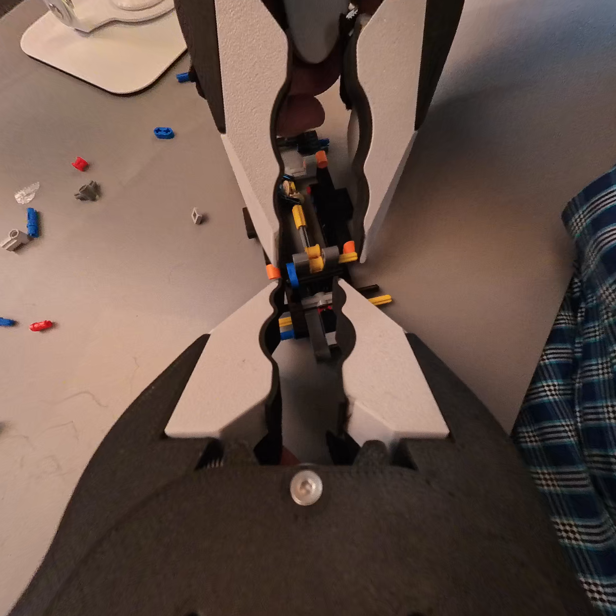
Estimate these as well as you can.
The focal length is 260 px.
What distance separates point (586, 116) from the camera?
about 7.3 in
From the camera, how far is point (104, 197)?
about 7.7 in
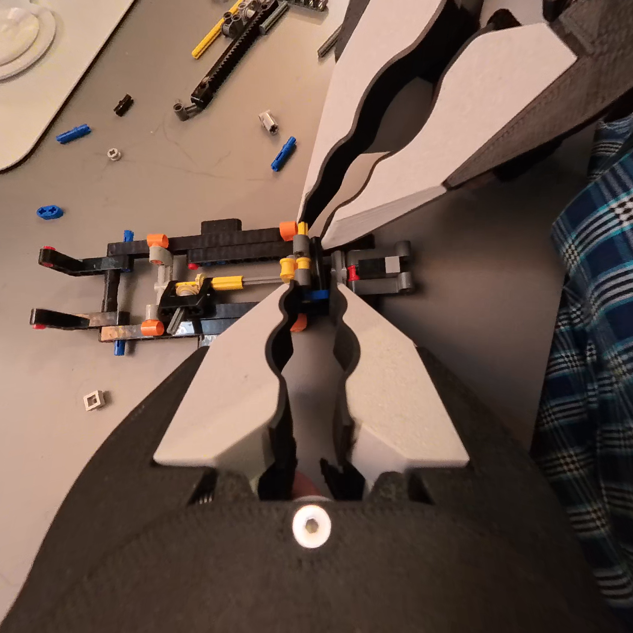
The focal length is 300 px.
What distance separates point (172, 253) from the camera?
about 6.8 in
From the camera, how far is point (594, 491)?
about 4.9 in
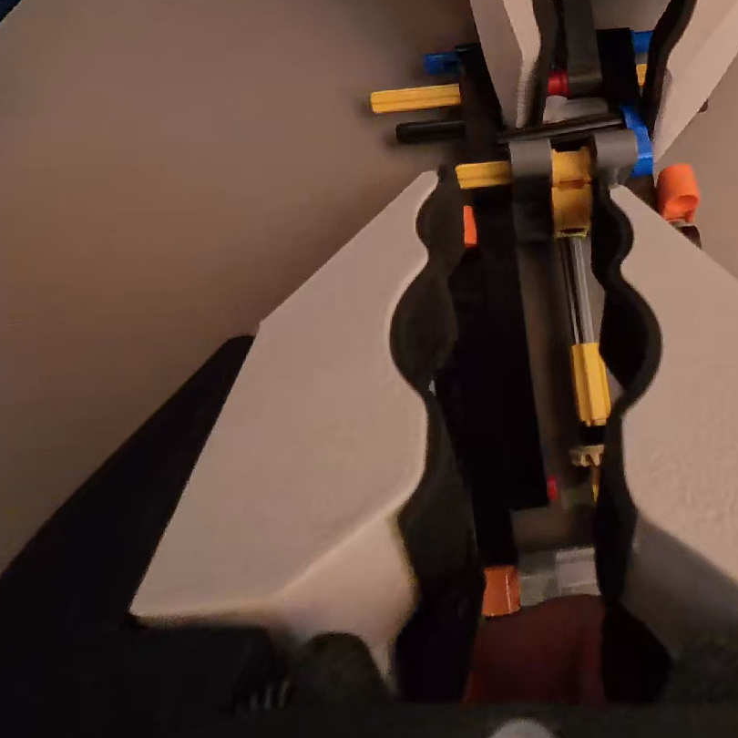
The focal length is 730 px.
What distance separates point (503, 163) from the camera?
about 5.4 in
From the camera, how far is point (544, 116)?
about 5.6 in
